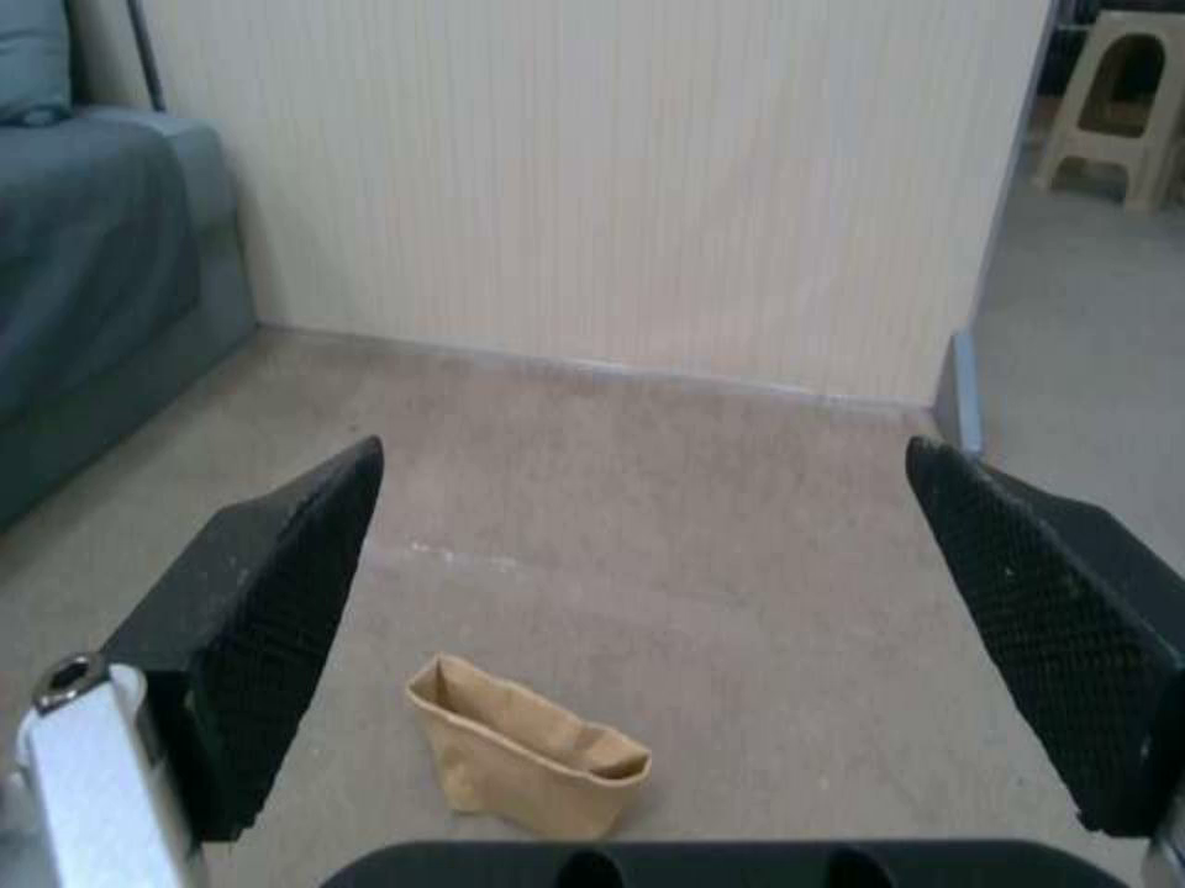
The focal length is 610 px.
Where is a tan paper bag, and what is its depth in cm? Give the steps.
Pixel: (516, 756)
Edges: (419, 715), (621, 810)
Size in pixels = sqrt((621 - 419)**2 + (810 - 715)**2) = 223 px
Actual size ~ 18.2 cm
Depth = focal length * actual size / size in pixels = 610 * 18.2 / 223 = 49.8 cm
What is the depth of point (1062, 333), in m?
1.253
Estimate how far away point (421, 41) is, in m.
0.894
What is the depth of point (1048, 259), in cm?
160.1
